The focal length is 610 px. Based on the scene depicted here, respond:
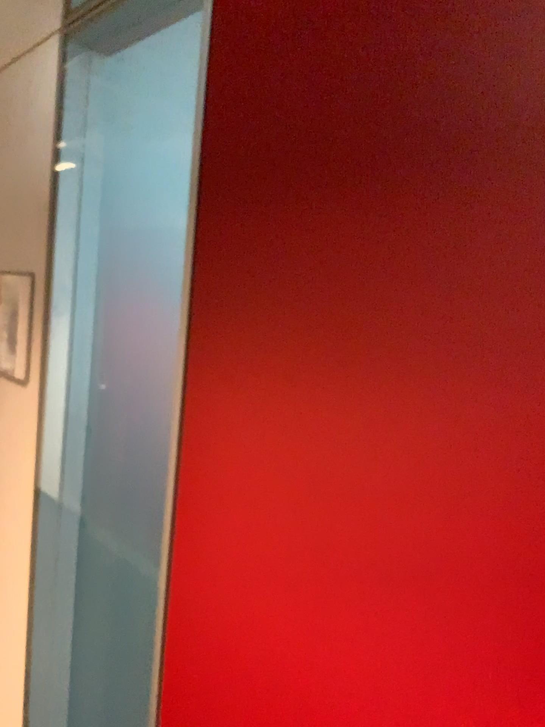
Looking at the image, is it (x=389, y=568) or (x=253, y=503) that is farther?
(x=253, y=503)

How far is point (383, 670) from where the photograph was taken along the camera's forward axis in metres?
0.57

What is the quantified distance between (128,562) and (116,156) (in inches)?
30.1

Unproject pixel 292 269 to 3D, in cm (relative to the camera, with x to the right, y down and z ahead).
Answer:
(2, -9, 66)

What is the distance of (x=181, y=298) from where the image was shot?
0.81 meters

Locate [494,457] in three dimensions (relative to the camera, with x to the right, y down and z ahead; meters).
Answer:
(0.18, 0.08, 0.49)

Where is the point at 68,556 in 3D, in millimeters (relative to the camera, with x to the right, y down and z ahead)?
(-398, 394, 1204)

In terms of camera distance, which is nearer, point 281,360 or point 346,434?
point 346,434

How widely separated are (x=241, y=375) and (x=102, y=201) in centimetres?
64

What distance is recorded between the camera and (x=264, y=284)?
696mm

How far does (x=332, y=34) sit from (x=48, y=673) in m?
1.22

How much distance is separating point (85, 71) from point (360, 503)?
3.12 ft

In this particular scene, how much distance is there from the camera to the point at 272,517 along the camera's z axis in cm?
68

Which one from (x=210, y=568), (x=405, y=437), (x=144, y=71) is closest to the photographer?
(x=405, y=437)

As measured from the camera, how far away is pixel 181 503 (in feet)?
2.64

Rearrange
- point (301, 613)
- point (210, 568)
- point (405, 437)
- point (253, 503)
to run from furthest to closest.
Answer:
point (210, 568) → point (253, 503) → point (301, 613) → point (405, 437)

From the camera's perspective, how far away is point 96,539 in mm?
1238

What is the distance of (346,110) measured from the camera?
61cm

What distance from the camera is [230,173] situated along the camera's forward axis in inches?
29.3

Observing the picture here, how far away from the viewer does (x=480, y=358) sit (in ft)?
1.64

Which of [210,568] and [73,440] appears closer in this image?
[210,568]

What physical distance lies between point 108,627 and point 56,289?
2.16 ft

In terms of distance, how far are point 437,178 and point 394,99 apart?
0.31ft
